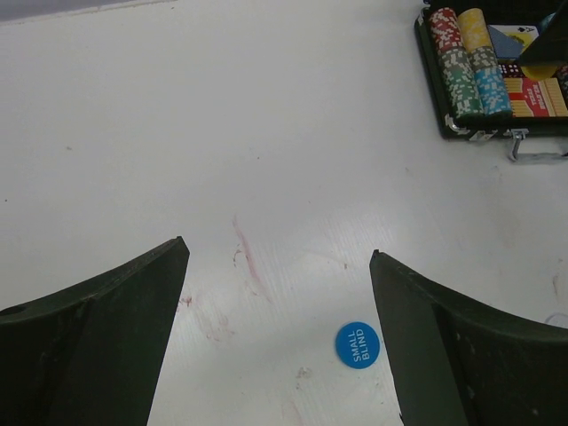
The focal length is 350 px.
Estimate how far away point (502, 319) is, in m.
0.08
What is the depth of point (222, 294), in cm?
39.0
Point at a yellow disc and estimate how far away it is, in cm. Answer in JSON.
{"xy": [472, 24], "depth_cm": 49.8}
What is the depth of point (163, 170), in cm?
42.3
